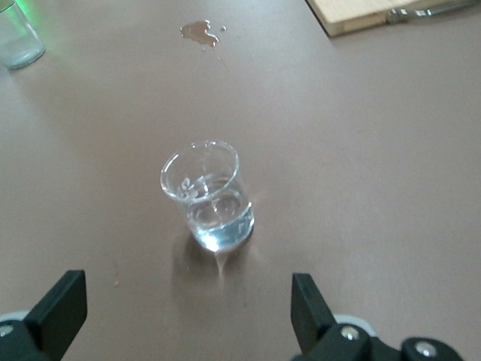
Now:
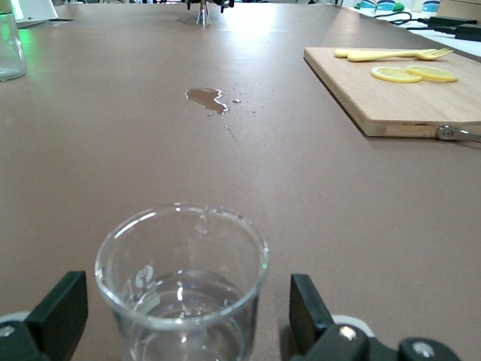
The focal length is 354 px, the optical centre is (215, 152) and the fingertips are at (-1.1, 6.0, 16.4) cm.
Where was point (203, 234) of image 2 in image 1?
[208, 155]
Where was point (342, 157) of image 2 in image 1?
[310, 63]
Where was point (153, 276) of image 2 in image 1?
[190, 182]
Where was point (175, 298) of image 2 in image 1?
[204, 190]
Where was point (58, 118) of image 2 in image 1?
[91, 86]
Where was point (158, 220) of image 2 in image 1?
[184, 155]
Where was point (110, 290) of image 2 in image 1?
[172, 193]
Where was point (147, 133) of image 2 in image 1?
[160, 81]
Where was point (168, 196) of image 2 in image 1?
[189, 130]
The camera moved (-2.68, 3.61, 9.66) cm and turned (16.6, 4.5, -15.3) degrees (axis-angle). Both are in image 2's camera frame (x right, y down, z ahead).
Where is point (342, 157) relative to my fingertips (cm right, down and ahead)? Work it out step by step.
Match in image 1: (310, 63)
Lens distortion: small
Without the rotation = (310, 63) rotated by (-16.6, -4.5, 15.3) degrees = (285, 190)
Shift in x = 285 - 342 = -57 px
Pixels from centre = 285 - 215 = 70 px
Depth = (focal length * move right - pixels from centre * move ahead) / shift = (354 * (-2.68) - 70 * 9.66) / (-57) = (-948.72 - 676.2) / (-57) = -1624.92 / (-57) = 28.5 cm
Right of the camera = (x - centre x) * depth / focal length = (342 - 215) * 28.5 / 354 = 10.2 cm
Down from the camera = (y - centre y) * depth / focal length = (157 - 152) * 28.5 / 354 = 0.4 cm
From the fingertips = (right, down, depth) - fingertips = (10.2, 0.4, 28.5) - (-1.1, 6.0, 16.4) = (11.3, -5.6, 12.1) cm
Is that point where the fingertips would close? no
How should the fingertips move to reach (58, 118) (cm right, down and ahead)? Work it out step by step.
Match in image 1: (91, 86)
Lens distortion: small
Without the rotation = (91, 86) rotated by (-16.6, -4.5, 15.3) degrees = (71, 154)
Shift in y = 154 - 118 = 36 px
Pixels from centre = 154 - 152 = 2 px
Depth = (focal length * move down - pixels from centre * move ahead) / shift = (354 * 3.61 - 2 * 9.66) / 36 = (1277.94 - 19.32) / 36 = 1258.62 / 36 = 35.0 cm
Right of the camera = (x - centre x) * depth / focal length = (58 - 215) * 35.0 / 354 = -15.5 cm
Down from the camera = (y - centre y) * depth / focal length = (118 - 152) * 35.0 / 354 = -3.4 cm
From the fingertips = (right, down, depth) - fingertips = (-15.5, -3.4, 35.0) - (-1.1, 6.0, 16.4) = (-14.4, -9.4, 18.6) cm
Is that point where the fingertips would close? no
